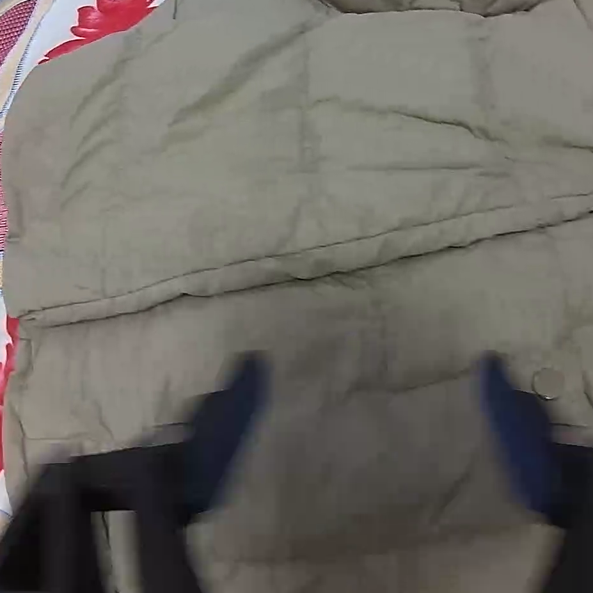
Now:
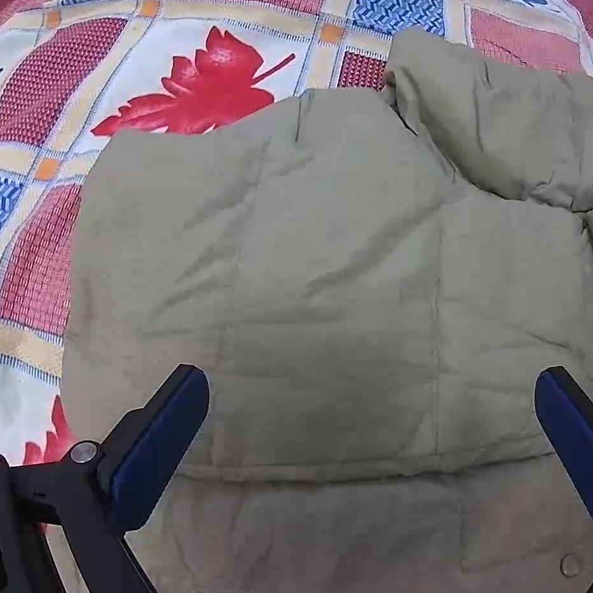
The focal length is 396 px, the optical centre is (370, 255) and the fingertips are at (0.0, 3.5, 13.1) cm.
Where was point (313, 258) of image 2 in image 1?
[178, 96]
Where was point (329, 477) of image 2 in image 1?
[219, 286]
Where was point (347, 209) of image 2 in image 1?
[209, 52]
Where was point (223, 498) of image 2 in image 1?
[126, 331]
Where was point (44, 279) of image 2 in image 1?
out of view
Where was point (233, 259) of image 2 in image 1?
[113, 120]
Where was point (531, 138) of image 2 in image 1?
out of view
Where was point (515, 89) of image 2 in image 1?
out of view
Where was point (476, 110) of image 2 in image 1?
out of view
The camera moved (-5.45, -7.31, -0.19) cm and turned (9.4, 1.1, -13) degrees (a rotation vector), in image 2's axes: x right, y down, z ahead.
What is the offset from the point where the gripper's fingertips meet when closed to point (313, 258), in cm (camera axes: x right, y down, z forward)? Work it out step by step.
In image 1: (178, 96)
Lens distortion: too large to triangulate
Estimated depth ≈ 18.3 cm
Right of the camera = (x − centre x) × depth / focal length = (313 − 370) × 18.3 / 396 = -2.6 cm
Down from the camera = (y − centre y) × depth / focal length = (258 − 255) × 18.3 / 396 = 0.1 cm
Offset = (right, down, depth) − fingertips = (-2.6, 0.1, 18.3) − (0.0, 3.5, 13.1) = (-2.6, -3.4, 5.2) cm
Between the fingers? no
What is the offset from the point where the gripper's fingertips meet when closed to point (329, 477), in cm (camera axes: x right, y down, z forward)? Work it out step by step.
In image 1: (219, 286)
Lens distortion: too large to triangulate
Estimated depth ≈ 15.3 cm
Right of the camera ≈ -1.8 cm
Down from the camera ≈ 9.7 cm
Offset = (right, down, depth) − fingertips = (-1.8, 9.7, 15.3) − (0.0, 3.5, 13.1) = (-1.8, 6.2, 2.2) cm
Between the fingers? no
